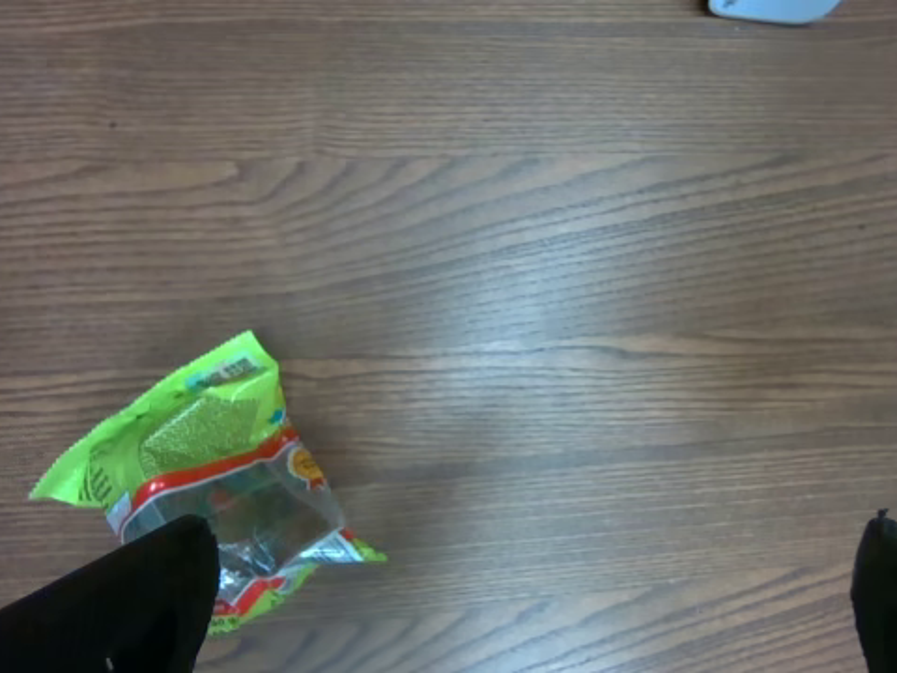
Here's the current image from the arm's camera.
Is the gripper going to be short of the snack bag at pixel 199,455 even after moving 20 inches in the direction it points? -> Nope
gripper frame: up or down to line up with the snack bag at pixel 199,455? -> Down
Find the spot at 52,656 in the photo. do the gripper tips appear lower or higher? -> Higher
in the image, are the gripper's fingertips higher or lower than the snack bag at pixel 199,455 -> Lower
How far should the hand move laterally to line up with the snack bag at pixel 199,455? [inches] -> 6.6 inches to the left
